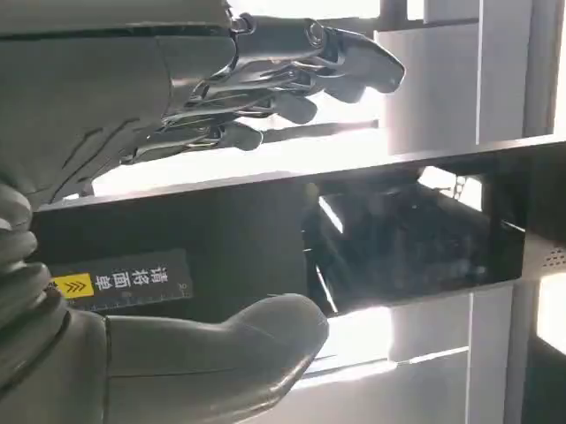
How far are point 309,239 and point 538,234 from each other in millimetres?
254

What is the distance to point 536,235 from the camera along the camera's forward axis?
403 millimetres

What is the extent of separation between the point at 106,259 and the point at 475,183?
0.34 metres

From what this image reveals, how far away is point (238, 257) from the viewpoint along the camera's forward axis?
0.34m

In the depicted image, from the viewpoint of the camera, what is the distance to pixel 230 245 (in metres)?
0.33

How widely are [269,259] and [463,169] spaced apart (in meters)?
0.20

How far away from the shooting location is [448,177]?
1.197 ft

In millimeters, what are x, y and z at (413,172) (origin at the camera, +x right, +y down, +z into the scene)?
(122, -37, 357)

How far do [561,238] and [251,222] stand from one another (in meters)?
0.34

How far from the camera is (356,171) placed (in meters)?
0.34

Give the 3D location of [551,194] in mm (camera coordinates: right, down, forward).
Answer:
(277, -18, 389)

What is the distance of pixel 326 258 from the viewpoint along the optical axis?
1.177 feet

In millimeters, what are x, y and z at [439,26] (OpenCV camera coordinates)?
(850, -1015, 2075)

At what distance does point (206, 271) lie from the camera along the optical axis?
1.097 ft

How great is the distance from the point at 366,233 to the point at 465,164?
11.6 centimetres

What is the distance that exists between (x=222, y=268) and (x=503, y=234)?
29.0 centimetres

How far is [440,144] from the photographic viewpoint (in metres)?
2.23

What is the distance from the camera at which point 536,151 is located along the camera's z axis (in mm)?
370
